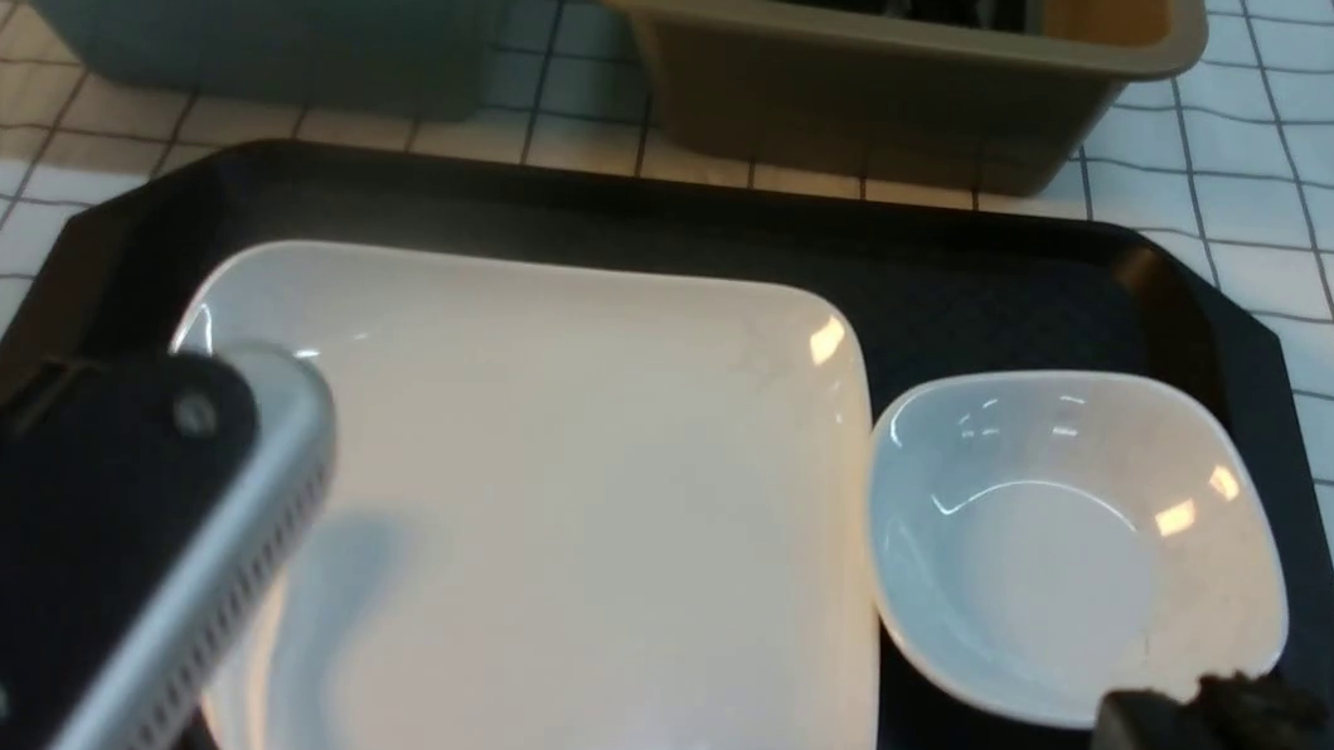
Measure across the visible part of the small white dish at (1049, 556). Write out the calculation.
Real size ≈ 12.4 cm
Edges: (876, 571), (1269, 524)
Size in the image = sqrt((1269 - 876)^2 + (571 - 524)^2) = 396 px
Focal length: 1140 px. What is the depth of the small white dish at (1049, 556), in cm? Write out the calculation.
Depth = focal length * real size / size in the image = 1140 * 12.4 / 396 = 35.7 cm
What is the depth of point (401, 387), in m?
0.405
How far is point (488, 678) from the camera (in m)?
0.353
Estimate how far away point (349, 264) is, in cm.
40.9
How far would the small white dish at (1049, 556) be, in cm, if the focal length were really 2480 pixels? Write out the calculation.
Depth = focal length * real size / size in the image = 2480 * 12.4 / 396 = 77.7 cm
